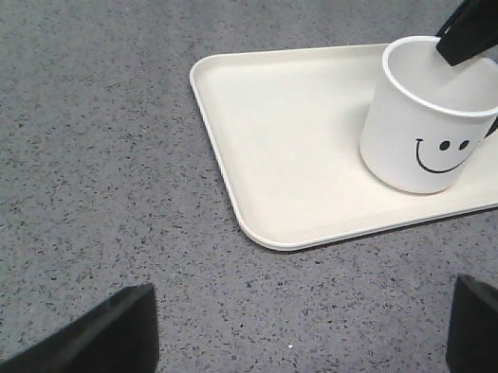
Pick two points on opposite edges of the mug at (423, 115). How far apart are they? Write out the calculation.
Actual size ≈ 8.3 cm
Edge pixels: (374, 95), (482, 140)
Size in the image = √((482 - 374)² + (140 - 95)²) = 117 px
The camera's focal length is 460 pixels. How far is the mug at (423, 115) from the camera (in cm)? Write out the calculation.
Depth = focal length · actual size / size in the image = 460 · 8.3 / 117 = 32.6 cm
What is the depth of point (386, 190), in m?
0.367
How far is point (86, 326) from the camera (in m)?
0.083
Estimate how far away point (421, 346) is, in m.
0.290
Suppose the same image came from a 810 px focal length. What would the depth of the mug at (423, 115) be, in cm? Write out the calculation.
Depth = focal length · actual size / size in the image = 810 · 8.3 / 117 = 57.5 cm
